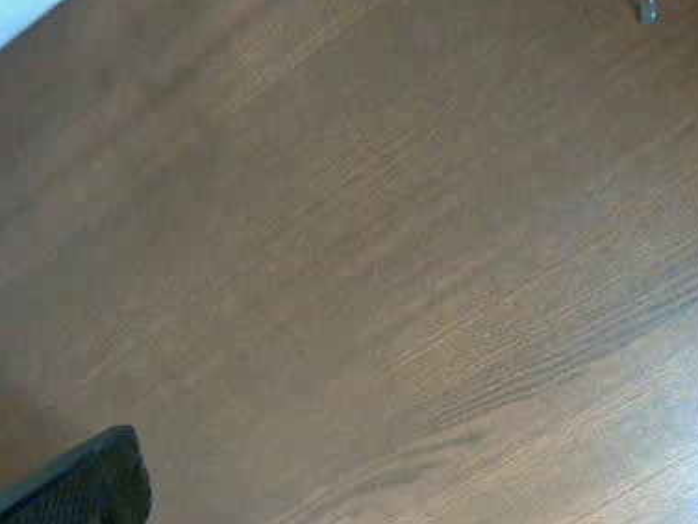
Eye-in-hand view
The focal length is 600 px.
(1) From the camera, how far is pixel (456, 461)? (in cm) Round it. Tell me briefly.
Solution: The camera is separated from pixel (456, 461) by 39 cm.
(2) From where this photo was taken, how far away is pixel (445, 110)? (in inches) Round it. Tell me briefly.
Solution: The estimated depth of pixel (445, 110) from the camera is 15 in.
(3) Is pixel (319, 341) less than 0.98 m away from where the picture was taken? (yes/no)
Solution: yes
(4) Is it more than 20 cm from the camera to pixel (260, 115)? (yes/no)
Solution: yes
